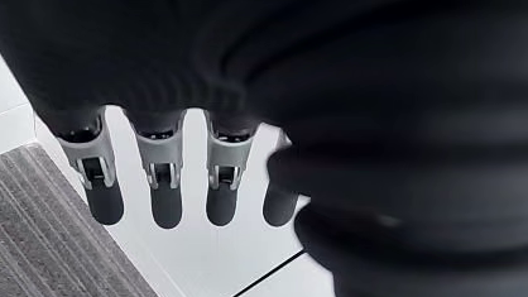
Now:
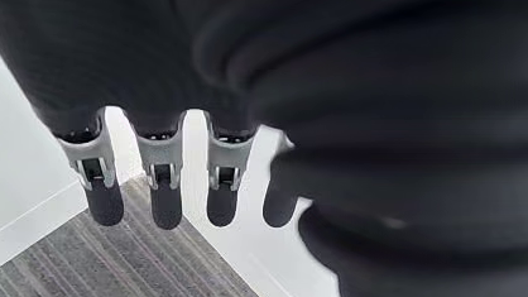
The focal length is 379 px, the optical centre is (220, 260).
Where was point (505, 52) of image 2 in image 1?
on the gripper
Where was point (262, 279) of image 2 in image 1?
[151, 265]
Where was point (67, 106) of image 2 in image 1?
on the gripper
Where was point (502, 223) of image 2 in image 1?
on the gripper
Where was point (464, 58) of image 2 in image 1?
on the gripper
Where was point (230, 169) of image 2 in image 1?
on the gripper
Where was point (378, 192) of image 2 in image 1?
on the gripper
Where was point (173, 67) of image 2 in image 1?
on the gripper
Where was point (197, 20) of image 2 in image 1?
on the gripper
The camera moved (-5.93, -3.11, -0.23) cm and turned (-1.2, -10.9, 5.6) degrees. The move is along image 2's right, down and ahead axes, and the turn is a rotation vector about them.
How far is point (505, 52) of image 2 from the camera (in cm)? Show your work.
In image 1: it moves with the camera, so can't triangulate
Depth by eye ≈ 4.2 cm
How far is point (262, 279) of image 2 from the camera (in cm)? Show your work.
In image 1: (151, 265)
Lens distortion: small
Without the rotation = (151, 265) rotated by (1.2, 10.9, -5.6) degrees = (224, 260)
Disparity in x = 224 − 262 = -38 px
Pixels from centre = 224 − 220 = 4 px
Depth = (focal length × move right − pixels from centre × move ahead) / disparity = (379 × (-5.93) − 4 × (-0.23)) / (-38) = (-2247.47 − (-0.92)) / (-38) = -2246.55 / (-38) = 59.1 cm
